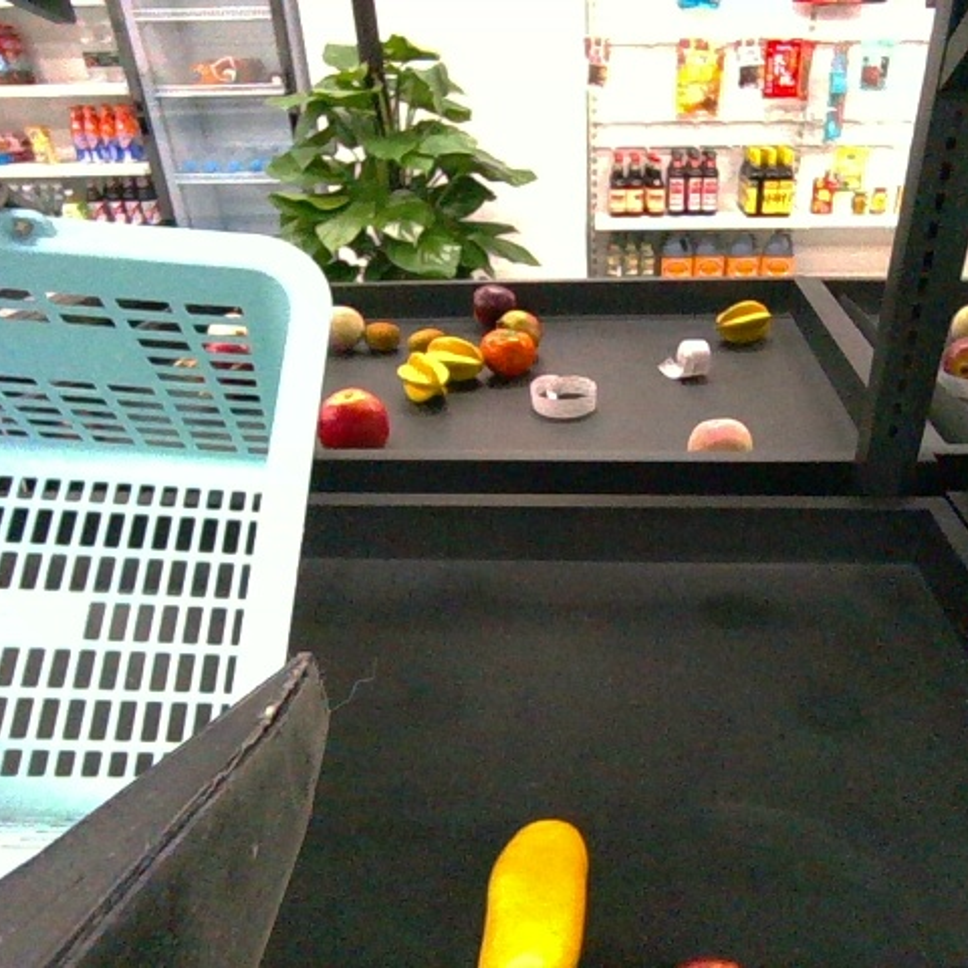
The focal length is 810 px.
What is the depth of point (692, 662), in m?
0.717
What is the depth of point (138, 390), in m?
0.419
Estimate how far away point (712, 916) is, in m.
0.516
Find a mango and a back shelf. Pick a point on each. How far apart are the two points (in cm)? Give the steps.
Mango: at (535, 898), depth ≈ 48.0 cm
Back shelf: at (612, 434), depth ≈ 109.5 cm
Difference in the image plane ≈ 33.2 cm
Depth difference = 109.5 - 48.0 = 61.5 cm
Total distance = sqrt(difference in the image plane^2 + depth difference^2) = sqrt(33.2^2 + 61.5^2) = 69.9 cm
